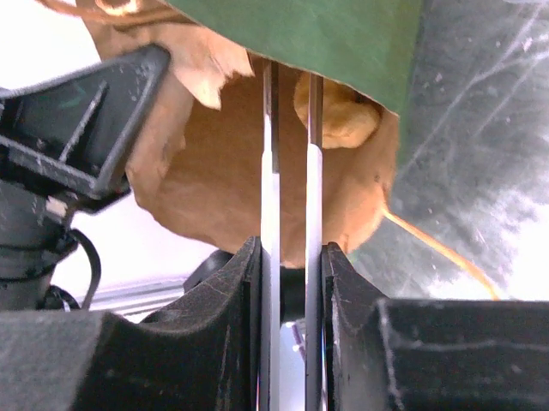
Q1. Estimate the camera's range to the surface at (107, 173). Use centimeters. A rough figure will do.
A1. 21

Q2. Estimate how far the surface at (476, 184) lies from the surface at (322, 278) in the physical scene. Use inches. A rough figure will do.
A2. 7

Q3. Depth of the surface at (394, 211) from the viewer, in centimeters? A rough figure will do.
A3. 32

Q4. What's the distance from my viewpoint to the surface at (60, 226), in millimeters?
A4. 234

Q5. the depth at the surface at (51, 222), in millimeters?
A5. 227

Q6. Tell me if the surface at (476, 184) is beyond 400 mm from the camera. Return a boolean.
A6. false

